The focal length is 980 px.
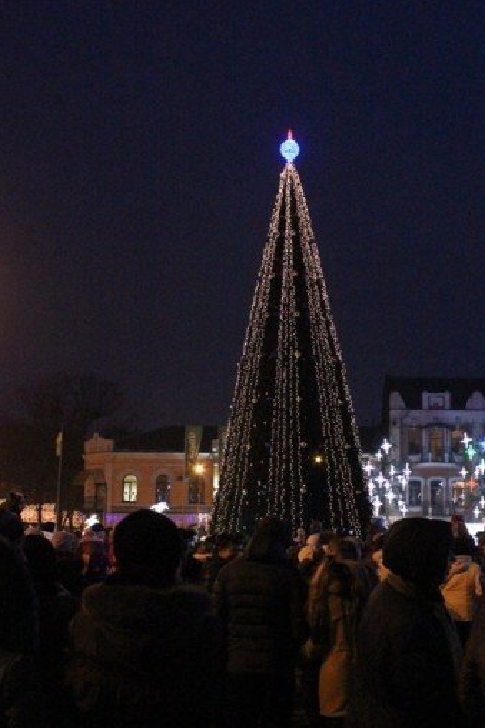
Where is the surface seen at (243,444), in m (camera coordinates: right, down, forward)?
(0.04, 2.06, 25.02)

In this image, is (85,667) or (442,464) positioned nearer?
(85,667)

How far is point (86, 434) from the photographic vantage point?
243 ft

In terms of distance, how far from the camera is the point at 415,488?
217 ft

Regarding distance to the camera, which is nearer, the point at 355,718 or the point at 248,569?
the point at 355,718

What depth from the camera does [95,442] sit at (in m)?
72.9

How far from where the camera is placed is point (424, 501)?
2584 inches

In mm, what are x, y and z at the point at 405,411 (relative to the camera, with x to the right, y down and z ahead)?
(11496, 3325, 68315)

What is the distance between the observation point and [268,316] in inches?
988

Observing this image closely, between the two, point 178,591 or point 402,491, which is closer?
point 178,591

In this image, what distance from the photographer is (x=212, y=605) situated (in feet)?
11.9

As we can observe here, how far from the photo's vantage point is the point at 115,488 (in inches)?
2853

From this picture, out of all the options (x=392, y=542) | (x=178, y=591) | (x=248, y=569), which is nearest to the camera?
(x=178, y=591)

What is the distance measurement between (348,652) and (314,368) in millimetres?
16989

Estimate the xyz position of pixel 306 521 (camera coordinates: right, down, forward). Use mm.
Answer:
(1628, 3980, 24460)

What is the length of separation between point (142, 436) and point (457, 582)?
65.9 m

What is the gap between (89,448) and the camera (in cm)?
7339

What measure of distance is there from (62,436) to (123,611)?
1263 inches

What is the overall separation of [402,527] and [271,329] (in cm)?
2097

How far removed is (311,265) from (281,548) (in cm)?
1819

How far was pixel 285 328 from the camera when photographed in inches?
981

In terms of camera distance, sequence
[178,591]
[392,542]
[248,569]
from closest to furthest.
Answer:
[178,591] < [392,542] < [248,569]

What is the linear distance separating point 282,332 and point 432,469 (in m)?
43.5
